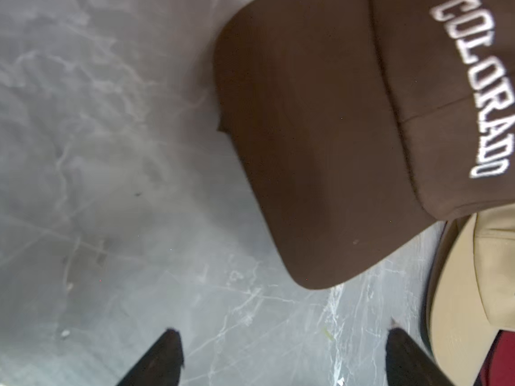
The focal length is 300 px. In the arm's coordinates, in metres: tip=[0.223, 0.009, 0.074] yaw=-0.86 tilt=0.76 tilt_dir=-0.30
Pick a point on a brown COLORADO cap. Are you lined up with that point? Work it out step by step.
Brown COLORADO cap: pixel (431, 80)
Spot straight below the gripper: (205, 278)
Offset right in the picture ≈ 0.073 m
Offset up in the picture ≈ 0.085 m
Picture right, in the arm's axes = (cos(yaw), sin(yaw)) = (cos(-0.86), sin(-0.86)) = (0.652, -0.758)
Picture up, in the arm's axes = (-sin(yaw), cos(yaw)) = (0.758, 0.652)
Move = offset right × picture right + offset up × picture up = 0.073 × (0.652, -0.758) + 0.085 × (0.758, 0.652) = (0.112, 0.000) m
New position = tip + move = (0.223, 0.009) + (0.112, 0.000) = (0.335, 0.009) m
Length of the move = √(0.112² + 0.000²) = 0.112 m
Lined up (within 0.02 m)? 0.112 ≥ 0.02, so no
